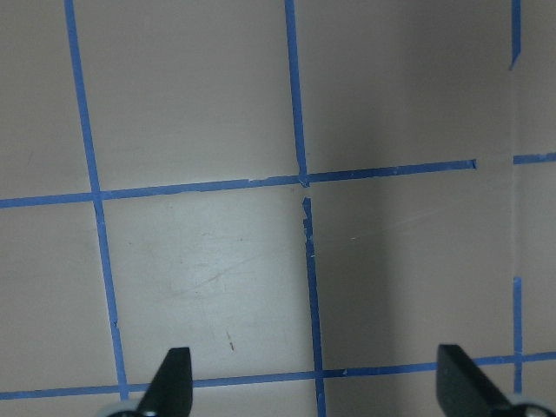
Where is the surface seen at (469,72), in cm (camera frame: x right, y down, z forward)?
(19.9, -14.6, 43.8)

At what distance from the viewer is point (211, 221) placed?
471 millimetres

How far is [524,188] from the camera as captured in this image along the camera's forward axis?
1.510 feet

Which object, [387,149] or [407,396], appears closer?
[387,149]

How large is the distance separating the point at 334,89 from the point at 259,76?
83mm

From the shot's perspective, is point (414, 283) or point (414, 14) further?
point (414, 283)

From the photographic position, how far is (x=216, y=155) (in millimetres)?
458

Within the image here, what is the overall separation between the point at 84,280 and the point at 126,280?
50mm

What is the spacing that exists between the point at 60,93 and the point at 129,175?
4.54 inches

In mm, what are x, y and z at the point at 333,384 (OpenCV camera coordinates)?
(60, 220, 505)

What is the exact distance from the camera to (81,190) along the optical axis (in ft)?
1.53

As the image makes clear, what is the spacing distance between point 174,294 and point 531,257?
0.42 metres

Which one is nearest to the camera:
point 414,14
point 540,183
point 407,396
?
point 414,14

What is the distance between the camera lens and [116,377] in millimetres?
504

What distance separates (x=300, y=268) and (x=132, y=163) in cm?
22.7

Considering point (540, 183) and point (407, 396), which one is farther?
point (407, 396)

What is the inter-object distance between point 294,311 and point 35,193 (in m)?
0.33

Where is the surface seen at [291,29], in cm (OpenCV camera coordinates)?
(0.7, -19.0, 43.2)

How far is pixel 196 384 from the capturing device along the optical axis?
505mm

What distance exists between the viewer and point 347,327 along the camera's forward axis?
19.39 inches

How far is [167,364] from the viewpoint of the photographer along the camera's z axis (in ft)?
0.44

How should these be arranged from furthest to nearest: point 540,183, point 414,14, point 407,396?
point 407,396, point 540,183, point 414,14

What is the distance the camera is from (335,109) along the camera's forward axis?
44.7cm
